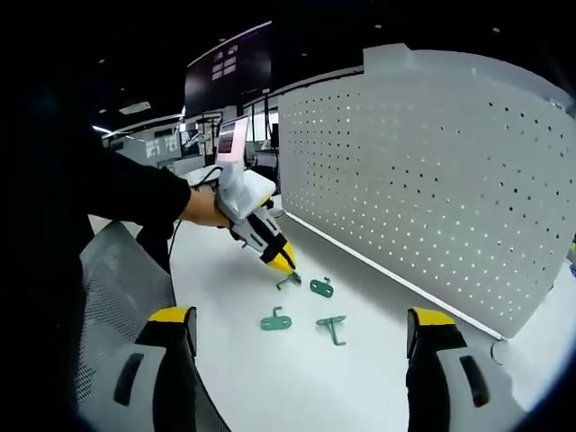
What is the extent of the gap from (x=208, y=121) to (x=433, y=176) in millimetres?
5442

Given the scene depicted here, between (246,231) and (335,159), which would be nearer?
(246,231)

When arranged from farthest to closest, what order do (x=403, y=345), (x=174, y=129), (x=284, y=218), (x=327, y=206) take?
(x=174, y=129)
(x=284, y=218)
(x=327, y=206)
(x=403, y=345)

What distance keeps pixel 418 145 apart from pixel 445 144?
0.045 m

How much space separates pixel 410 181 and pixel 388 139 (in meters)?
0.077

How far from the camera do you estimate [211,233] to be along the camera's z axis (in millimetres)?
505

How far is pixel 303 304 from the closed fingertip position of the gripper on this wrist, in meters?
0.180

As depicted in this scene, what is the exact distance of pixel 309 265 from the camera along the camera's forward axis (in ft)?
1.251

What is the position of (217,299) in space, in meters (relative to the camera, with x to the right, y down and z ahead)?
(-0.142, 0.138, 0.293)

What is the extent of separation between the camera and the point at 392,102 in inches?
9.19

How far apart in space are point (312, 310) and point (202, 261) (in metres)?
0.271

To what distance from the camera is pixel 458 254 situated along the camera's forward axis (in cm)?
21.1

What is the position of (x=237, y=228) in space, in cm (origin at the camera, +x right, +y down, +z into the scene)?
(-9.3, 1.1, 27.8)

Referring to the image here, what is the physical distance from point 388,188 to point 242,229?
0.249 m

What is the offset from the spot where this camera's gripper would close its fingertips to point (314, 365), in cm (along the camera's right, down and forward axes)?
(0.9, 12.8, 6.2)

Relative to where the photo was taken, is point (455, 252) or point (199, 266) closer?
point (455, 252)

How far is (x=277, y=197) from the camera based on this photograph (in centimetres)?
76.4

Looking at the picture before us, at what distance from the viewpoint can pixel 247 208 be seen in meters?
0.257

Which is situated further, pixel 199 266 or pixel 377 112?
pixel 199 266

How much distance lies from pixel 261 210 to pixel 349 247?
0.217 m

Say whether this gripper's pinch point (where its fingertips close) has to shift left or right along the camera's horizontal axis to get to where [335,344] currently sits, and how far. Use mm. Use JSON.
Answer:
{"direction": "right", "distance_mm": 39}

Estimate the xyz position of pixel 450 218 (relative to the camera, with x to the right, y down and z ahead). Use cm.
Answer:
(22.3, -0.4, 21.5)

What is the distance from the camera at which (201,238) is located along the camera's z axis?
19.04 inches

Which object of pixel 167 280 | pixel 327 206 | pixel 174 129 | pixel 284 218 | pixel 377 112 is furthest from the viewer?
pixel 174 129

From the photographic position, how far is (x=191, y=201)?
27.8 cm

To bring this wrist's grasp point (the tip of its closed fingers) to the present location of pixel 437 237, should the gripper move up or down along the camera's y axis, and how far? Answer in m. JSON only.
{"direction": "up", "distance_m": 0.030}

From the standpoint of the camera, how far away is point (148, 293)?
0.787 feet
